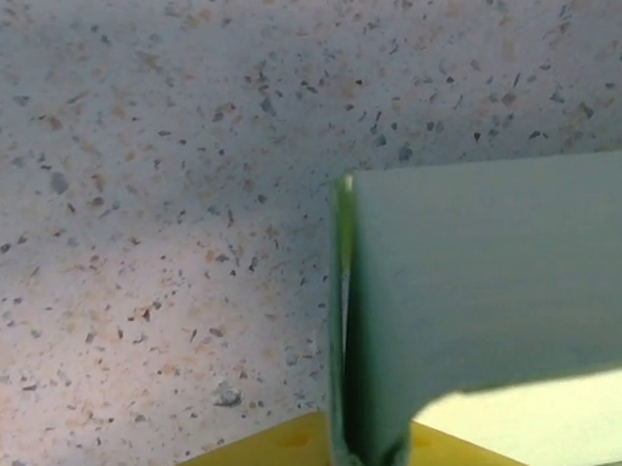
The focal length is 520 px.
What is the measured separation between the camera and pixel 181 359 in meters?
0.143

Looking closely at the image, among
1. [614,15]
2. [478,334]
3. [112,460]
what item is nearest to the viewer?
[478,334]

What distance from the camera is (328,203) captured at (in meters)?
0.132

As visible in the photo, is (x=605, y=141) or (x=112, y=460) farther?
(x=112, y=460)

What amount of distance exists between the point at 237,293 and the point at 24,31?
0.257 ft

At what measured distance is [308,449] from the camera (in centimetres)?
7.4

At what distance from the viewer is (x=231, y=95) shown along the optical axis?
125mm

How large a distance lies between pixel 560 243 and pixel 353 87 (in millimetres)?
74

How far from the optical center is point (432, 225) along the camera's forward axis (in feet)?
0.225

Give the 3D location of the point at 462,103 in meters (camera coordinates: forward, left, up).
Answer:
(0.126, -0.038, 0.032)

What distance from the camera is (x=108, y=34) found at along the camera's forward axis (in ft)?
0.398

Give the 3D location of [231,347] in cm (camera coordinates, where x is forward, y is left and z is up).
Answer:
(14.2, 2.2, -3.2)

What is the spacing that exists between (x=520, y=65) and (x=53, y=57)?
11.1 centimetres

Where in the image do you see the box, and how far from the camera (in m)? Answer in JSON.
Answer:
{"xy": [556, 264], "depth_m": 0.061}

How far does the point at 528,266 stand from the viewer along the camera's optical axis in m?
0.061

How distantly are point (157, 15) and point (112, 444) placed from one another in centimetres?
11.7

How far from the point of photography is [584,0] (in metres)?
0.121
